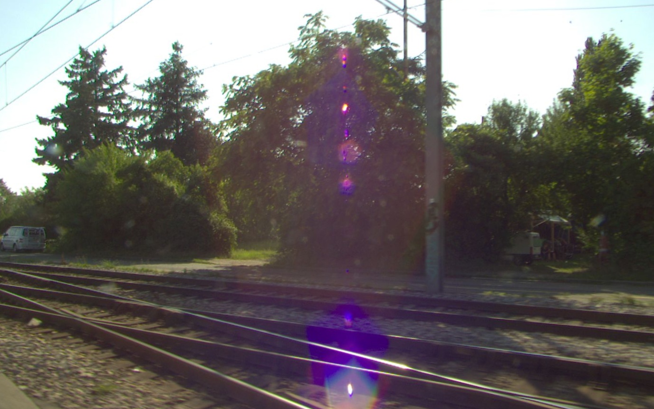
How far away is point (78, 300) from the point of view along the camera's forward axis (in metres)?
10.7

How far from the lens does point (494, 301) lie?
959 cm

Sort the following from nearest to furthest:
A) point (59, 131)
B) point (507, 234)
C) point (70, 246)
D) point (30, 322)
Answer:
point (30, 322), point (507, 234), point (70, 246), point (59, 131)

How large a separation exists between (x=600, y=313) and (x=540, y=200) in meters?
14.3

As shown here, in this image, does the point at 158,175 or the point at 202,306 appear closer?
the point at 202,306

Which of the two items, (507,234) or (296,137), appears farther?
(507,234)

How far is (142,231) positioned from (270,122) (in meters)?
15.2

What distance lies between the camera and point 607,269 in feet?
48.4

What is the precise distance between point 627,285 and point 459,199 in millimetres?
8123

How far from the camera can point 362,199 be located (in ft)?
59.0

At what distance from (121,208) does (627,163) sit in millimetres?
27314

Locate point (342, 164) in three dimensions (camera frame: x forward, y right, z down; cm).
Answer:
(1808, 61, -149)

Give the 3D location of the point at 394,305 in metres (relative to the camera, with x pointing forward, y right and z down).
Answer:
(9.99, 1.46, 2.09)

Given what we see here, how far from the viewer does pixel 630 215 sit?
15993 mm

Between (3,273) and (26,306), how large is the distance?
9.62 m

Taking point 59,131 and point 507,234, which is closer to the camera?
point 507,234

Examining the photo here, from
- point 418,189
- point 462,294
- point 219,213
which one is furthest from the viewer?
point 219,213

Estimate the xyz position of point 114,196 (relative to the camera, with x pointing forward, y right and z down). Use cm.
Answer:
(3029, -1353, -46)

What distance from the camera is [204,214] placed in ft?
92.4

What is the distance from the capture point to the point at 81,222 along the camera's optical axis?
106ft

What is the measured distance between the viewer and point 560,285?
1400cm

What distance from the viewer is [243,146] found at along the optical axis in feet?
60.8

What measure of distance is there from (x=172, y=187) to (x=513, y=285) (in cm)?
2081
